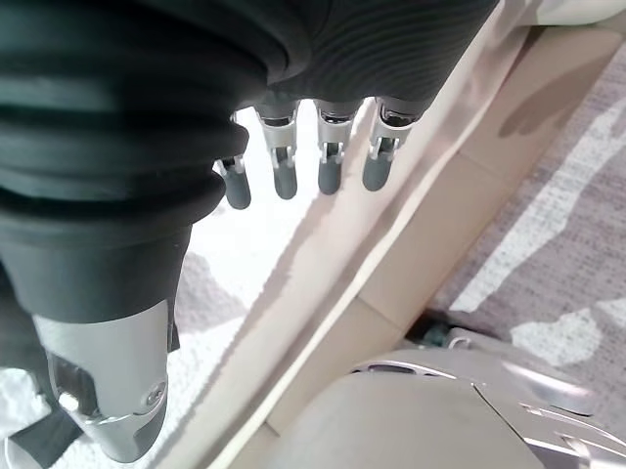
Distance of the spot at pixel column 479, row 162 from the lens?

36.7cm.

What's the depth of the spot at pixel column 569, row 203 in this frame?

53.2cm.

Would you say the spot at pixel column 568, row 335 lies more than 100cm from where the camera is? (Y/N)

N.

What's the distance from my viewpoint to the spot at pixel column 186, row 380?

28.9cm.

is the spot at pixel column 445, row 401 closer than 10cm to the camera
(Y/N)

N.

